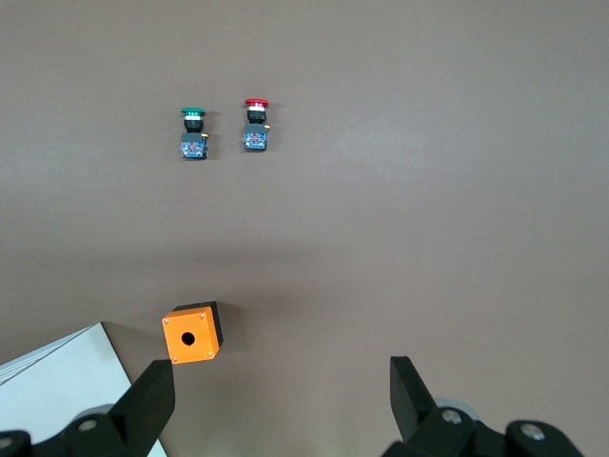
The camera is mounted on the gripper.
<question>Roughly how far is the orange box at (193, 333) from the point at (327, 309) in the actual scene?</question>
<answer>Straight-line distance, the orange box at (193, 333) to the point at (327, 309): 224 mm.</answer>
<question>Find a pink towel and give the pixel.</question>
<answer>I don't see the pink towel anywhere in the frame.</answer>
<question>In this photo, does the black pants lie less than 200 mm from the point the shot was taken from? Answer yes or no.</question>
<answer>No black pants in view, so I can't say.</answer>
